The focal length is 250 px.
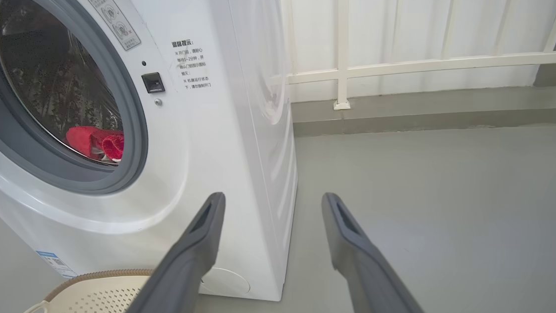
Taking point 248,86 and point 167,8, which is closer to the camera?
point 167,8

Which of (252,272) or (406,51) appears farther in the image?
(406,51)

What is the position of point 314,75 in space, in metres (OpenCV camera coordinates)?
(0.135, -0.305, 0.922)

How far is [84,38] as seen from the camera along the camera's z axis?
23.8 centimetres

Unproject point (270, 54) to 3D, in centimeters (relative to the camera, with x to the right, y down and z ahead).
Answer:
(-1.3, -16.5, 39.4)

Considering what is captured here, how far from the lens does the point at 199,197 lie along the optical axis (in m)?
0.32

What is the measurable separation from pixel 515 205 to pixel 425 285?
13.04 inches

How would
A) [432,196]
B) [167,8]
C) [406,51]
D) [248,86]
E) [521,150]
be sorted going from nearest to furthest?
[167,8], [248,86], [432,196], [521,150], [406,51]

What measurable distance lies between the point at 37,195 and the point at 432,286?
73.4 cm

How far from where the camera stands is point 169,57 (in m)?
0.22

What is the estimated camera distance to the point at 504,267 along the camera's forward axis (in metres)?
0.46

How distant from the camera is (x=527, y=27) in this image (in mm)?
817

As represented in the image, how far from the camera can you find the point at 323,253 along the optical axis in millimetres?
539

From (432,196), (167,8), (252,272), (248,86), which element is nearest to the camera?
(167,8)

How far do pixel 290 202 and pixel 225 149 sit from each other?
34.6 cm

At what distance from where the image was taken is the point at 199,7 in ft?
0.65

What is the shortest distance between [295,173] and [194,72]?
477 millimetres

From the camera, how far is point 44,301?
0.38m

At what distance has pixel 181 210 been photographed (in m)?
0.34

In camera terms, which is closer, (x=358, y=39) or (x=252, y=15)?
(x=252, y=15)

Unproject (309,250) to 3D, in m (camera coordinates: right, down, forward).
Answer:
(0.070, 0.212, 0.550)

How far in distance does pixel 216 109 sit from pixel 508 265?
1.963 ft

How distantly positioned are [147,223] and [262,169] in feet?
0.69
